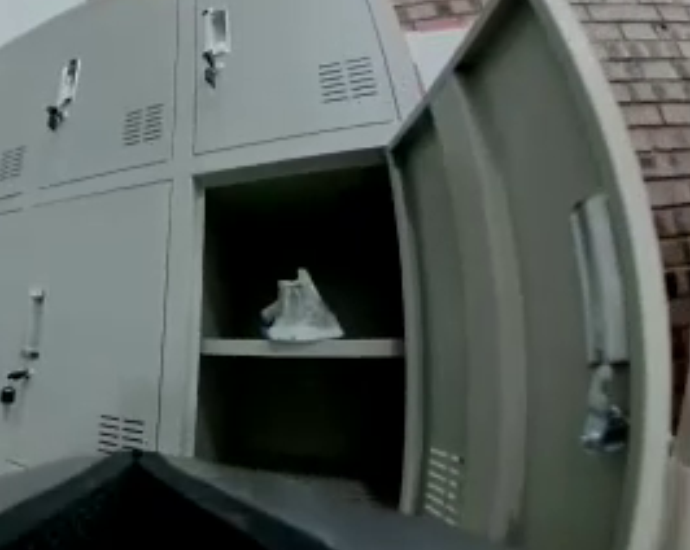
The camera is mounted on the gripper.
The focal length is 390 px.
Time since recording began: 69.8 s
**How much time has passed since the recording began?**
69.8 seconds

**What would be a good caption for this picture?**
A pale crumpled item rests on a shelf inside a grey metal locker.

**From where this photo was taken, how far away is the point @ (299, 304)? Roughly is fine.**
19 inches

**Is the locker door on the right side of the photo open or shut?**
It is swung wide open.

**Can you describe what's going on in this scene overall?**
A bank of grey metal lockers stands in front of a brick-patterned wall, with one compartment open to show a dark interior. A crumpled whitish item sits on the shelf inside. Part of a dark object, probably the gripper, shows along the bottom edge.

**For the log: distance between the point @ (299, 304) and pixel (501, 154)? Roughly is fine.**
11 inches

**Figure out whether pixel (37, 128) or pixel (470, 476) is nearer the camera.**
Pixel (470, 476)

**For this image, determine the depth of pixel (110, 271). Roughly is fine.**
18 inches

